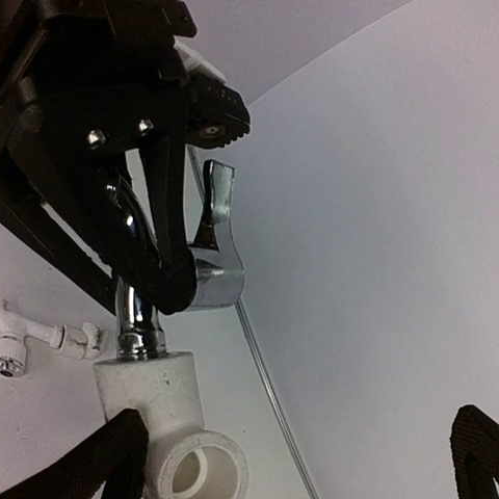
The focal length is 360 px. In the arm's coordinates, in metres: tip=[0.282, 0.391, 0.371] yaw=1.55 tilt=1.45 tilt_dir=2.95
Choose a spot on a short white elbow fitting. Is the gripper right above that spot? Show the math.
Short white elbow fitting: pixel (154, 400)
Where the gripper would land: (232, 448)
Offset right in the image: about -0.029 m
Offset up in the image: about 0.006 m
Image right, in the arm's axes = (cos(yaw), sin(yaw)) = (cos(1.55), sin(1.55)) = (0.021, 1.000)
Image up, in the arm's axes = (-sin(yaw), cos(yaw)) = (-1.000, 0.021)
Move = offset right * image right + offset up * image up = -0.029 * (0.021, 1.000) + 0.006 * (-1.000, 0.021) = (-0.007, -0.029) m
Target = tip + move = (0.282, 0.391) + (-0.007, -0.029) = (0.275, 0.362) m
Length of the move = sqrt((-0.007)^2 + (-0.029)^2) = 0.030 m
Lined up (within 0.02 m)? 0.030 >= 0.02, so no
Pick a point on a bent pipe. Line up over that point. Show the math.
Bent pipe: pixel (23, 324)
Where the gripper would land: (232, 448)
Offset right in the image: about -0.054 m
Offset up in the image: about 0.149 m
Image right, in the arm's axes = (cos(yaw), sin(yaw)) = (cos(1.55), sin(1.55)) = (0.021, 1.000)
Image up, in the arm's axes = (-sin(yaw), cos(yaw)) = (-1.000, 0.021)
Move = offset right * image right + offset up * image up = -0.054 * (0.021, 1.000) + 0.149 * (-1.000, 0.021) = (-0.150, -0.051) m
Target = tip + move = (0.282, 0.391) + (-0.150, -0.051) = (0.132, 0.340) m
Length of the move = sqrt((-0.150)^2 + (-0.051)^2) = 0.158 m
Lined up to begin with (within 0.02 m)? 0.158 >= 0.02, so no
